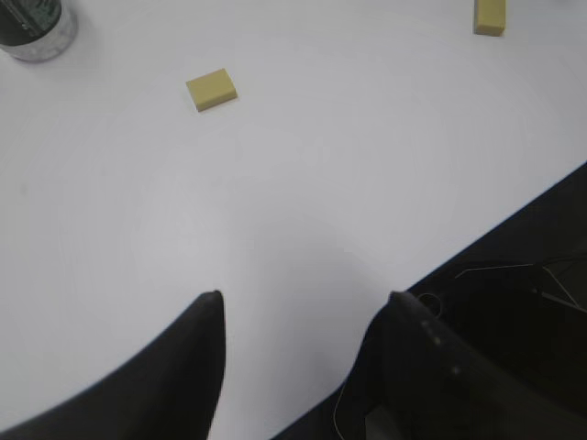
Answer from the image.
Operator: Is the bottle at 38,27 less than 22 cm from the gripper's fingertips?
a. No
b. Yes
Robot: a
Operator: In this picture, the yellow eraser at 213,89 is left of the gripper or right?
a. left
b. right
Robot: a
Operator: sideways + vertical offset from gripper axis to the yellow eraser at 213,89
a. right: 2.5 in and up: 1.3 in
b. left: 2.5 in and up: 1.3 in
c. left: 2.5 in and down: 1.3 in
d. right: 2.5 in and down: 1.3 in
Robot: b
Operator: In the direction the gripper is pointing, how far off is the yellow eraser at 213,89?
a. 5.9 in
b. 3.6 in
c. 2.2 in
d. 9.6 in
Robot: d
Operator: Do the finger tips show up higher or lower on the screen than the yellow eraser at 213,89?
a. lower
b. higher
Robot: a
